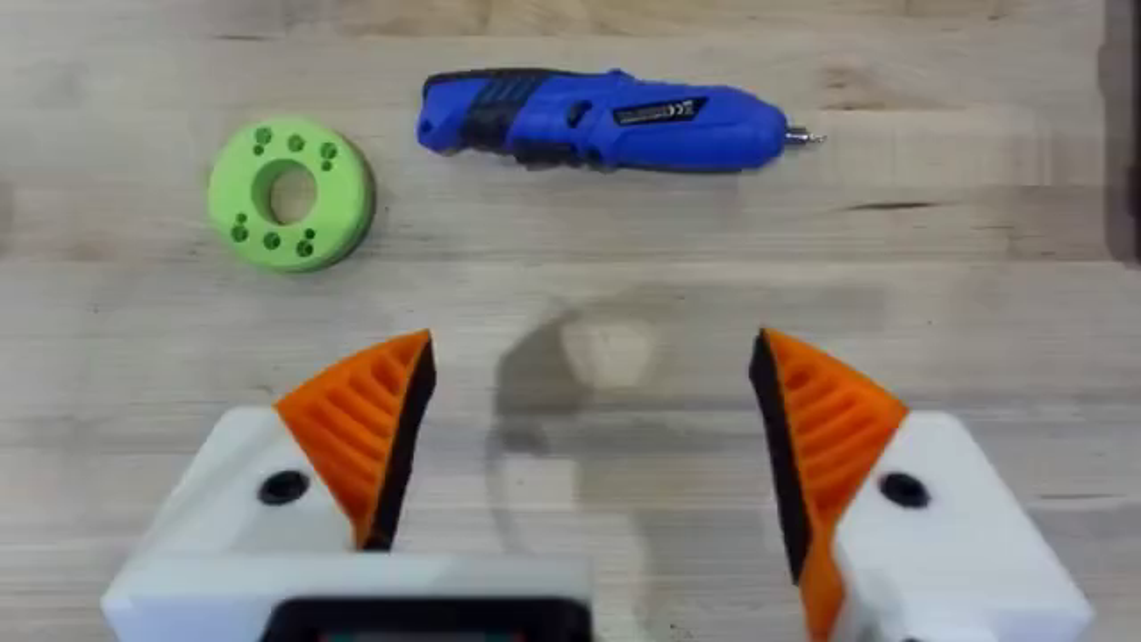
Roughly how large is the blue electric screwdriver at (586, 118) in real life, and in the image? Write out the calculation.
Actual size ≈ 20.1 cm
Endpoints: (422, 114), (787, 124)
Apparent size = √((787 − 422)² + (124 − 114)²) = 365 px
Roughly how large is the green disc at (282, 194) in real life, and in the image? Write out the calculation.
Actual size ≈ 9.2 cm
Endpoints: (209, 194), (369, 194)
Apparent size = 369 − 209 = 160 px
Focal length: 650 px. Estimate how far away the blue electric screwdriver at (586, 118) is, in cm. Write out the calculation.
Distance from the camera = focal length × actual size ÷ apparent size = 650 × 20.1 ÷ 365 = 35.8 cm
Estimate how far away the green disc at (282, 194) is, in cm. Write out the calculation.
Distance from the camera = focal length × actual size ÷ apparent size = 650 × 9.2 ÷ 160 = 37.4 cm
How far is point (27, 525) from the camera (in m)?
0.387
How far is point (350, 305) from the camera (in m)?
0.390
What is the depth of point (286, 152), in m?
0.372
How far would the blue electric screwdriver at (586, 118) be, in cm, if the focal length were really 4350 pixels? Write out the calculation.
Distance from the camera = focal length × actual size ÷ apparent size = 4350 × 20.1 ÷ 365 = 239.5 cm
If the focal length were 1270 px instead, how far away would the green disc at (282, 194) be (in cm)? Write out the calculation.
Distance from the camera = focal length × actual size ÷ apparent size = 1270 × 9.2 ÷ 160 = 73.0 cm
